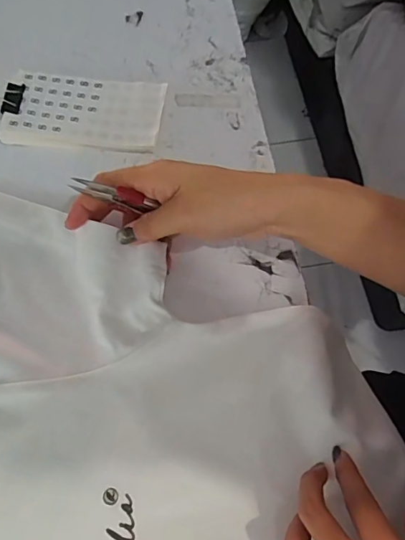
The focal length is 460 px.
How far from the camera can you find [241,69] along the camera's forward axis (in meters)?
0.473

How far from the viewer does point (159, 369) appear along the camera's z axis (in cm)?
33.6

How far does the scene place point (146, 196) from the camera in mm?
339

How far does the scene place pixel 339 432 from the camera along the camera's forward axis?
327mm

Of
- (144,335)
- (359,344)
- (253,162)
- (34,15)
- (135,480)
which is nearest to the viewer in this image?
(135,480)

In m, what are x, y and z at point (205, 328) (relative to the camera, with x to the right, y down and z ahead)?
(0.002, 0.045, 0.347)

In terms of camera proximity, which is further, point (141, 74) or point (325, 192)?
point (141, 74)

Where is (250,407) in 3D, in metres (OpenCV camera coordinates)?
(0.035, 0.102, 0.334)

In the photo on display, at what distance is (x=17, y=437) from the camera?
0.311 meters

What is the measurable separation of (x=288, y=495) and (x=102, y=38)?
44.7 centimetres

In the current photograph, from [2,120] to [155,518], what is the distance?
359mm

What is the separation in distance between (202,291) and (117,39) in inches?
10.85

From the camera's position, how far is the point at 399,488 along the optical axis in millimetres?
330

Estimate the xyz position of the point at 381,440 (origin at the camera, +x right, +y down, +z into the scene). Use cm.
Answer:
(13.3, 12.9, 34.7)

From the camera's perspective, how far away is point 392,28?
1.147 metres

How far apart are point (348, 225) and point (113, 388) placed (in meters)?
0.202

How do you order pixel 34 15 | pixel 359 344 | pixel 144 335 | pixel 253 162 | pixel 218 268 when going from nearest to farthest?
pixel 144 335 → pixel 218 268 → pixel 253 162 → pixel 34 15 → pixel 359 344

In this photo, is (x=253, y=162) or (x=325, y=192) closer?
(x=325, y=192)

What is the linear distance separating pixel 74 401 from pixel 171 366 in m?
0.076

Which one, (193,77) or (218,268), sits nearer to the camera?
(218,268)

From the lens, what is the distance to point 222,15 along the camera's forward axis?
50.2cm

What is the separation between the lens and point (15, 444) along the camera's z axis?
0.309 meters
